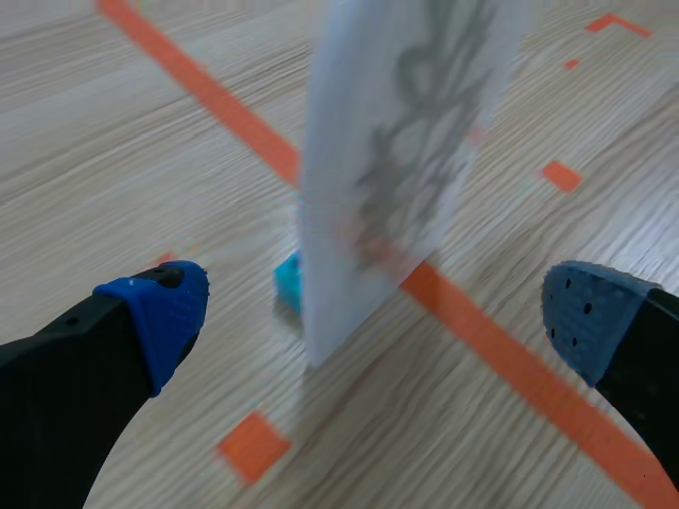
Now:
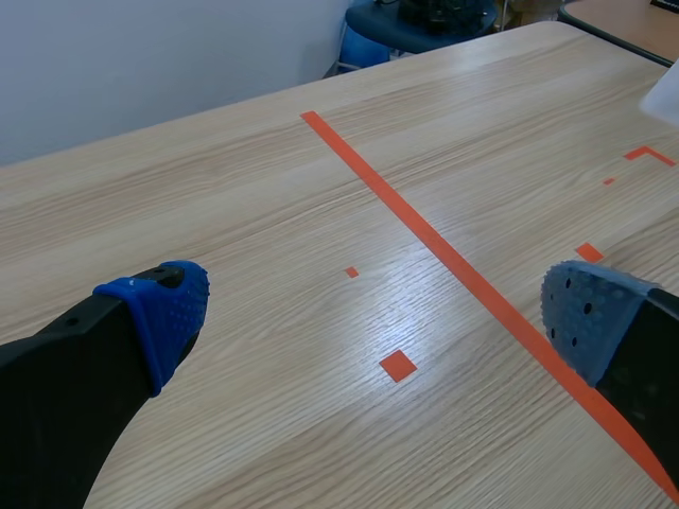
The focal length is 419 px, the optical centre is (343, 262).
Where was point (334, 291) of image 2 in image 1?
hidden
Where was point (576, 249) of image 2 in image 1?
[543, 170]
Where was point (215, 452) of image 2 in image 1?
out of view
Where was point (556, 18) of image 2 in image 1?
out of view
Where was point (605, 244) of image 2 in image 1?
[581, 158]
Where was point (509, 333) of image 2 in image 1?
[453, 337]
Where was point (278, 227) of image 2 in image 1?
[31, 195]
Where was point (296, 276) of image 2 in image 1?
[57, 286]
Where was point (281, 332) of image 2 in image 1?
hidden
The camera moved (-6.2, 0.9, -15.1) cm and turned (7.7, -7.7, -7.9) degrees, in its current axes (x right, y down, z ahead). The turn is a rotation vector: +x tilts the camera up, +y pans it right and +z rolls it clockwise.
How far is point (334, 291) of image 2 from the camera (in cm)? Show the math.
Same point in image 1: hidden, so can't triangulate
Estimated depth ≈ 33.4 cm
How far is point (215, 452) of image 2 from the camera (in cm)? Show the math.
Same point in image 1: out of view, so can't triangulate
Estimated depth ≈ 25.4 cm
